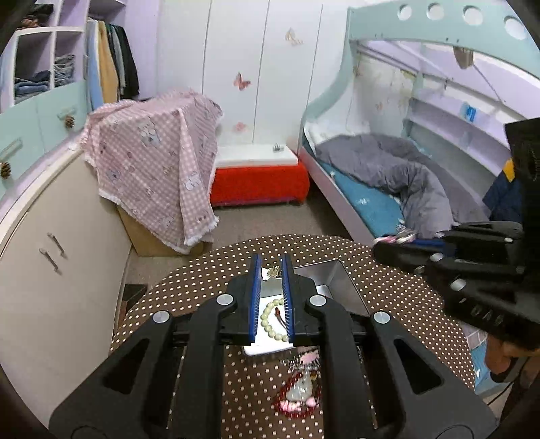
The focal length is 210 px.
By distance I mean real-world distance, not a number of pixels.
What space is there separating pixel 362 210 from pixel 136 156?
106.4 centimetres

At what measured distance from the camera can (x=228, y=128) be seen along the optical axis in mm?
1469

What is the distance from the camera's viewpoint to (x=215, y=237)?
128.5cm

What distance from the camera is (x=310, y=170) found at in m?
1.508

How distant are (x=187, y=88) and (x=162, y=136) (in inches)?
28.67

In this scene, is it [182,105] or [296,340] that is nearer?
[296,340]

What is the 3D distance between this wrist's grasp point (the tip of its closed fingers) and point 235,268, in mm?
198

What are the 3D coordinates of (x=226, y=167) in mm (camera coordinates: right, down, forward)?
(-291, -273, 1332)

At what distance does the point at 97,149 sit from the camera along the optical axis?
2.061ft

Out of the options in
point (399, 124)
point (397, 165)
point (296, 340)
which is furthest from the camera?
point (399, 124)

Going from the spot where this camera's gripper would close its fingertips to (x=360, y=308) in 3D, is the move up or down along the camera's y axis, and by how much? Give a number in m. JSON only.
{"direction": "down", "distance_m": 0.080}

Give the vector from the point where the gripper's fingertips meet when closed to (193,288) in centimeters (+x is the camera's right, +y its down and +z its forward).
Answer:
(-11.2, 8.1, 14.3)

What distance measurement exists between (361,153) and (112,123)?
141.5 centimetres

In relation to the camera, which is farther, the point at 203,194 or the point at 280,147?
the point at 280,147

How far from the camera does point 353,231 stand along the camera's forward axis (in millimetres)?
1014

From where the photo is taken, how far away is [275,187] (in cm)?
145.8

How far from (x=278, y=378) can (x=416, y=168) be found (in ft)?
3.587

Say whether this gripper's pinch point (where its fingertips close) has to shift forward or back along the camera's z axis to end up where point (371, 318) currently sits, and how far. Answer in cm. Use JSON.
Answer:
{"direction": "back", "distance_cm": 6.6}

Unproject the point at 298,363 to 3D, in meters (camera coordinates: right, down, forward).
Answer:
(0.033, 0.185, 0.199)

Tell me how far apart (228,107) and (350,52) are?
3.477ft

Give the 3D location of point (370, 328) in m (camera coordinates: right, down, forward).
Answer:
(0.037, 0.044, 0.062)

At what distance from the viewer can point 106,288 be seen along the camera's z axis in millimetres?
704

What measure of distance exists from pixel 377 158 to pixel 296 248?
3.662 feet

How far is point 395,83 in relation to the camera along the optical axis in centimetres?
142.3

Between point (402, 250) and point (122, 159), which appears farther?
point (122, 159)

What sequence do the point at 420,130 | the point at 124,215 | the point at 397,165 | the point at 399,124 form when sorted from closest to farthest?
1. the point at 124,215
2. the point at 397,165
3. the point at 420,130
4. the point at 399,124

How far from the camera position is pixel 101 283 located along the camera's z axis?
2.177 ft
